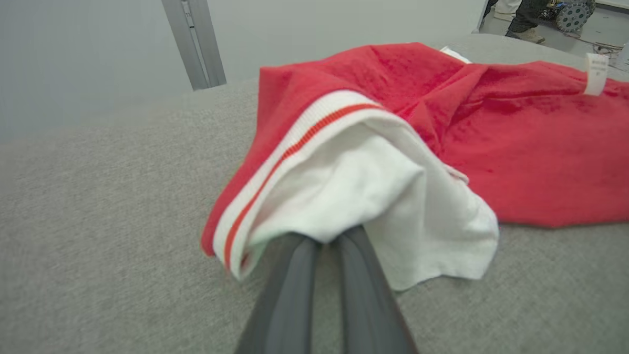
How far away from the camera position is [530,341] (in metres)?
0.107

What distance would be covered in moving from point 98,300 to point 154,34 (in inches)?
21.36

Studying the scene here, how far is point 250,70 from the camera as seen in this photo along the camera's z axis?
62.3cm

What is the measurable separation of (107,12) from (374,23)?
2.064 ft

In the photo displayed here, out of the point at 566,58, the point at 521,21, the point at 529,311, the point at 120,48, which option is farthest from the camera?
the point at 521,21

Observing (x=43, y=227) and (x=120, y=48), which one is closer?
(x=43, y=227)

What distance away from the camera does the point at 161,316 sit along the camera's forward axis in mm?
113

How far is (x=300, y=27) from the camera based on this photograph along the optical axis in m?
0.620

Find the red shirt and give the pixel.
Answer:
(530, 150)

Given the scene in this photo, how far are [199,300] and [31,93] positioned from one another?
602 mm

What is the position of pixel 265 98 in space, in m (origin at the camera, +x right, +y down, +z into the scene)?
(-0.024, -0.039, 0.124)

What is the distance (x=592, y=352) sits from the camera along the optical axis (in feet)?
0.340

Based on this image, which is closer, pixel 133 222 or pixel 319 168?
pixel 319 168

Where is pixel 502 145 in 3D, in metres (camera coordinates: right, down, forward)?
(0.123, -0.020, 0.164)

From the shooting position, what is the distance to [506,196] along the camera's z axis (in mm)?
146

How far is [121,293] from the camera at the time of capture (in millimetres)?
120

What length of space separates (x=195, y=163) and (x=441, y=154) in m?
0.171

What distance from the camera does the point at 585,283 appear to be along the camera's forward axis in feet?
0.406
